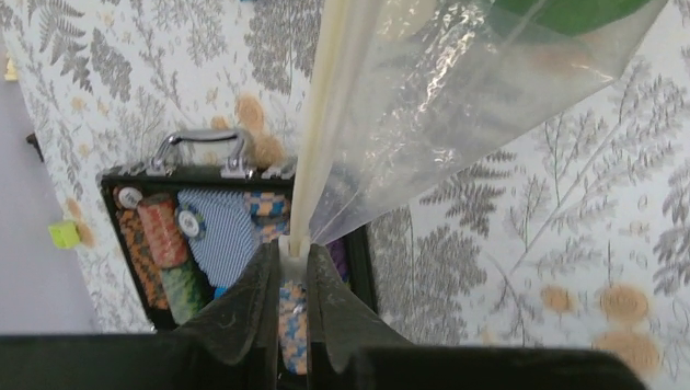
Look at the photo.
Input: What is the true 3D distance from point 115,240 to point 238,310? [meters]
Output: 0.560 m or so.
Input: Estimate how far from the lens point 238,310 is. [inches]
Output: Estimated at 3.5 in.
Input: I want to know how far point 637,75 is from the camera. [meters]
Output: Roughly 0.272 m.
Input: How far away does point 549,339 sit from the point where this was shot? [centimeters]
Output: Around 36.0 cm.
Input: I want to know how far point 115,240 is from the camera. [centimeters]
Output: The camera is 57.7 cm from point 115,240.
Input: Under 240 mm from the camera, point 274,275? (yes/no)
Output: yes
